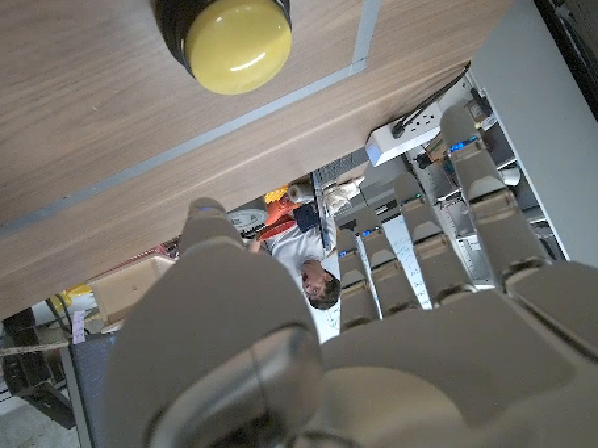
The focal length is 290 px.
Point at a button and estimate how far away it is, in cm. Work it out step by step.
Pixel: (225, 36)
Endpoints: (164, 41), (291, 41)
Apparent span = 291 − 164 = 127 px
Actual span ≈ 8.0 cm
Distance = focal length × actual span ÷ apparent span = 290 × 8.0 ÷ 127 = 18.3 cm
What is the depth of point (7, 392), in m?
0.804
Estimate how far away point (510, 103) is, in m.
1.401
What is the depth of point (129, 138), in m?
0.266
